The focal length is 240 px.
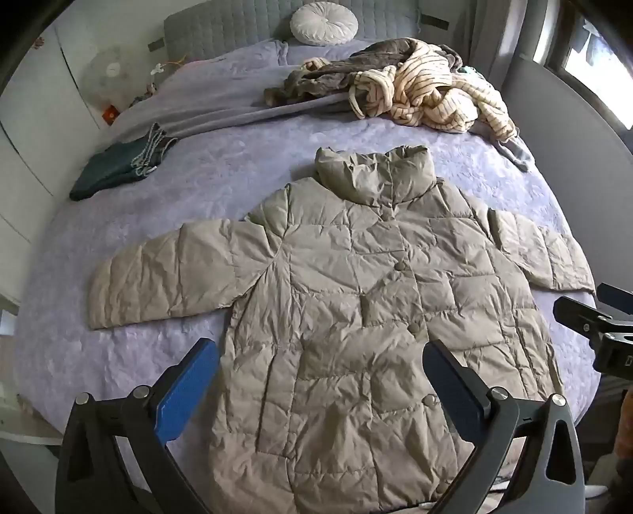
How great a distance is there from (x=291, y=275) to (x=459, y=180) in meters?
0.440

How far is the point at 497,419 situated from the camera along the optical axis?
47 millimetres

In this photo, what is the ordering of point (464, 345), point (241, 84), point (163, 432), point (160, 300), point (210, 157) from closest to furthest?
1. point (163, 432)
2. point (464, 345)
3. point (160, 300)
4. point (210, 157)
5. point (241, 84)

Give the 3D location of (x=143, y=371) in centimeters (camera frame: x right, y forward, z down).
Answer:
(-29.3, 30.6, 16.7)

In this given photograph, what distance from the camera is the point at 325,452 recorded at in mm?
230

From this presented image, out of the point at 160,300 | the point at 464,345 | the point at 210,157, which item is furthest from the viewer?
the point at 210,157

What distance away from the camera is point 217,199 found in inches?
18.05

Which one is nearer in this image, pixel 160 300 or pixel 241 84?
pixel 160 300

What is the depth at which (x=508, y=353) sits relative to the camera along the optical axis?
0.278m

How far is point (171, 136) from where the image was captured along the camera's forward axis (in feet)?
1.922

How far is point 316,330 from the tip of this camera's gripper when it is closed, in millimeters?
198

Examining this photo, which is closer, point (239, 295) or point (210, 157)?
point (239, 295)

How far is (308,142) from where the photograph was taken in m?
0.540

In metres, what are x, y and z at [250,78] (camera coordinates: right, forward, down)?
(-0.273, 0.724, -0.766)

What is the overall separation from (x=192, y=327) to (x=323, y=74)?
2.182 ft

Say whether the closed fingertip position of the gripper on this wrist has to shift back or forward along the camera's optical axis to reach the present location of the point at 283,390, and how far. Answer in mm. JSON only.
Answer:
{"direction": "forward", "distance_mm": 156}

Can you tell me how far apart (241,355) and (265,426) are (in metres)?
0.105

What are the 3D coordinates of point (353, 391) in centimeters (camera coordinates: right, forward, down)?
(4.2, 27.2, 14.6)

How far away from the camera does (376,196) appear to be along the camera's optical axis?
412 millimetres

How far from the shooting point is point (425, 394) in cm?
25.3

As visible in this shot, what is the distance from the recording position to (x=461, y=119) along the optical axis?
50.2cm

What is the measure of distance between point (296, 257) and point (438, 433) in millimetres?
321

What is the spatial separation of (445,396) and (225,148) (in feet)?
2.164

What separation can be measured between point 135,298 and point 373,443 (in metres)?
0.438

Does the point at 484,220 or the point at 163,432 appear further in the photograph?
the point at 484,220

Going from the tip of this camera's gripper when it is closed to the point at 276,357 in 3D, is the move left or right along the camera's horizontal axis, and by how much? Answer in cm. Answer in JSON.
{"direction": "left", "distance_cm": 5.7}

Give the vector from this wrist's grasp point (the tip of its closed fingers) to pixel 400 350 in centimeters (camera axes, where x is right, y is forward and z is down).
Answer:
(10.3, 15.6, 6.5)
